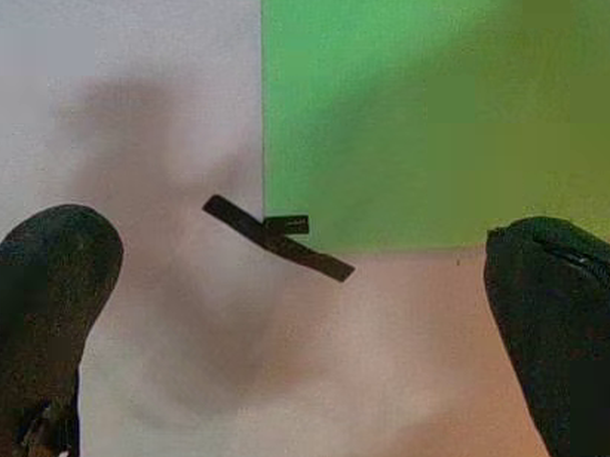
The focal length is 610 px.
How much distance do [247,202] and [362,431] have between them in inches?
11.27

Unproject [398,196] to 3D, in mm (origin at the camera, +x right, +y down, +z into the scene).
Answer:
(62, -22, 417)

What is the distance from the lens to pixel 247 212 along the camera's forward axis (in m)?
0.411

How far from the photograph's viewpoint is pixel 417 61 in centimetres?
35.8

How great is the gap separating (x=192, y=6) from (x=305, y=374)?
321mm

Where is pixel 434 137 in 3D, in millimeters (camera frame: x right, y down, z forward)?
(81, -58, 392)

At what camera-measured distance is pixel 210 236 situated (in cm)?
42.0

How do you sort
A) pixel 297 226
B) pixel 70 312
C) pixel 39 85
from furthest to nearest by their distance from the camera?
1. pixel 297 226
2. pixel 39 85
3. pixel 70 312

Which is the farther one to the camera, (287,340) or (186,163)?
(287,340)

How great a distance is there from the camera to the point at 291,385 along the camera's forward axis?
52.8 centimetres

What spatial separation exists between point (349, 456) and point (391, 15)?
0.435 meters

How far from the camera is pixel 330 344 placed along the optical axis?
1.648 feet

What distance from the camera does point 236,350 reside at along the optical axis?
0.495 meters

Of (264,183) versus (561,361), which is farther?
(264,183)

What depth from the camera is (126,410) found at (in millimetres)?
525

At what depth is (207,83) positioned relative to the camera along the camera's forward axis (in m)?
0.352

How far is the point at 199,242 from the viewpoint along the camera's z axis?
1.388ft

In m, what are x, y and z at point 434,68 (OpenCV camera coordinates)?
(0.075, -0.094, 0.362)

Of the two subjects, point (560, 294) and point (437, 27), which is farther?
point (437, 27)

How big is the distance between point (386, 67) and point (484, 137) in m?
0.084

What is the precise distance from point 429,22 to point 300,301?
0.736ft

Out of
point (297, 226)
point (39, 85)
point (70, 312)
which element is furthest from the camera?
point (297, 226)

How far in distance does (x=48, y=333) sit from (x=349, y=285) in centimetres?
39.7
